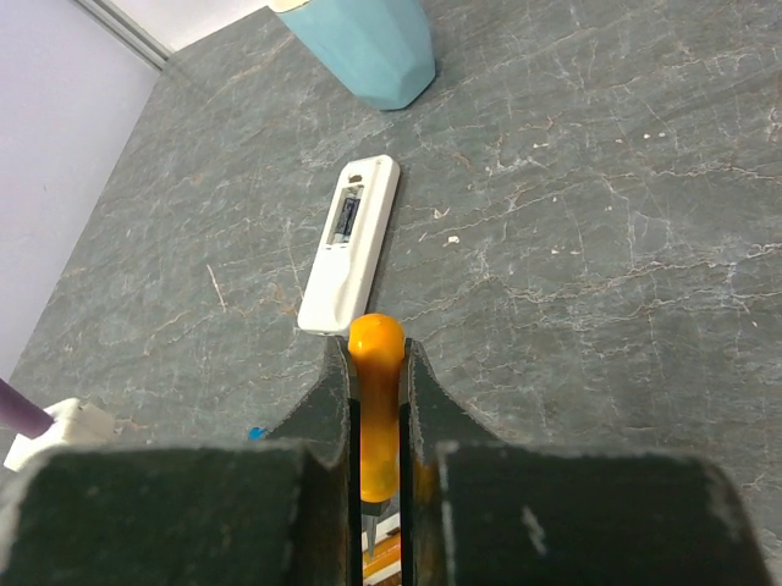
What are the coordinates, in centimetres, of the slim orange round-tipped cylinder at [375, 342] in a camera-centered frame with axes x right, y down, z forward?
(-0.3, 1.3, 12.3)
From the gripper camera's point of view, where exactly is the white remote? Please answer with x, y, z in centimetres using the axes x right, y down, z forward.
(-3.4, 0.4, 30.2)
